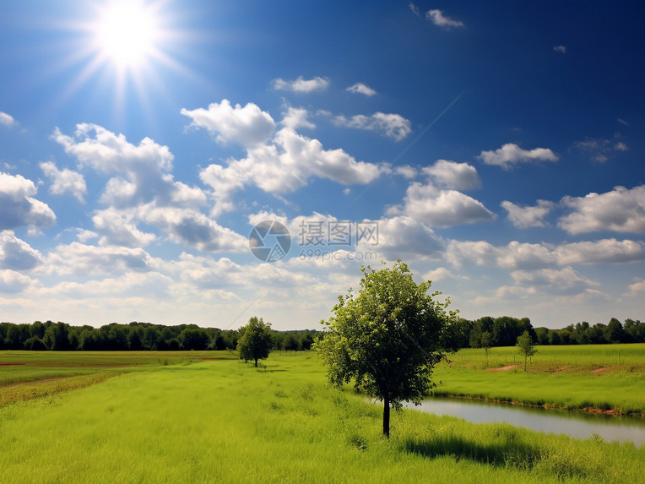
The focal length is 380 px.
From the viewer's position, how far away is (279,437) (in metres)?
22.7

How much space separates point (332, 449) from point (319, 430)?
17.2ft

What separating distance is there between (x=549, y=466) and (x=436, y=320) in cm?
833

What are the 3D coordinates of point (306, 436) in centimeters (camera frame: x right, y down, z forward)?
(-102, 1203, 2296)

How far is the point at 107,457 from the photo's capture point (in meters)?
17.5

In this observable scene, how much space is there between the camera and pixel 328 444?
2110 centimetres

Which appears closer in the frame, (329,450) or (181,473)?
(181,473)

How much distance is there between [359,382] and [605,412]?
3119 cm

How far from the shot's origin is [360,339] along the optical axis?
21.7 meters

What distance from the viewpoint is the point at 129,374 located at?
206ft

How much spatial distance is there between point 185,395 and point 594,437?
33158mm

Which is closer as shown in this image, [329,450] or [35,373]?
[329,450]

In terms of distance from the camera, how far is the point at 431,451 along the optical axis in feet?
66.8

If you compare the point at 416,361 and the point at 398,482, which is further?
the point at 416,361

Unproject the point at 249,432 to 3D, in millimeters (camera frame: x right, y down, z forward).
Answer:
(-4563, 11977, 23287)

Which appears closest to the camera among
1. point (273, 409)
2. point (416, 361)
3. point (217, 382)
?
point (416, 361)

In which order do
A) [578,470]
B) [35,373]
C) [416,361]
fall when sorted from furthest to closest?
[35,373] → [416,361] → [578,470]

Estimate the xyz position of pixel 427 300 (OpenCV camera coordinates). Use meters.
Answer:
(6.26, 3.60, 22.57)

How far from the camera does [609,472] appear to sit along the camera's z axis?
57.0 ft

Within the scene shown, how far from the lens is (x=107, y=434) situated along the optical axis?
71.1 feet

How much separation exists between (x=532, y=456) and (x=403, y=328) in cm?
890

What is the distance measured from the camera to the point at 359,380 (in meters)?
22.6

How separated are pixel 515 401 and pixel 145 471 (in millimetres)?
43306
